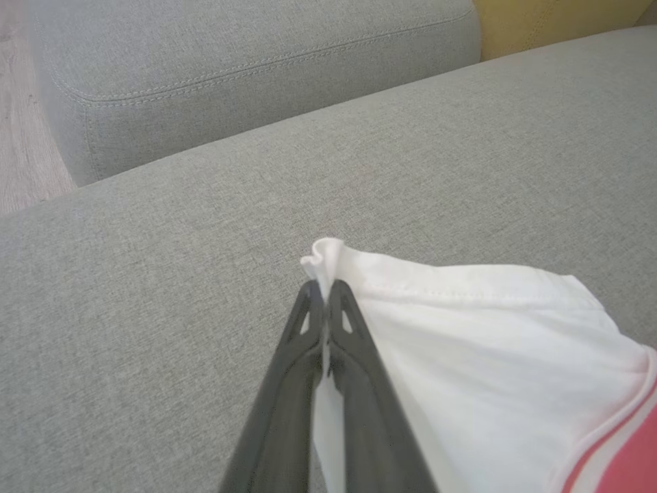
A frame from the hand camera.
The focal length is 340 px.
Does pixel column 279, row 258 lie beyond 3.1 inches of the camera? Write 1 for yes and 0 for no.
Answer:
1
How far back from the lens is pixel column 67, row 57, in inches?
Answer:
approximately 12.6 inches
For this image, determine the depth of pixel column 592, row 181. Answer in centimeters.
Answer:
approximately 22.0 centimeters
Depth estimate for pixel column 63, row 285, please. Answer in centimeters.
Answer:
approximately 16.8 centimeters
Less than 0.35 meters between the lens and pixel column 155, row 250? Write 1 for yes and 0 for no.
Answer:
1
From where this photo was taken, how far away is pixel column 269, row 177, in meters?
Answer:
approximately 0.217 meters
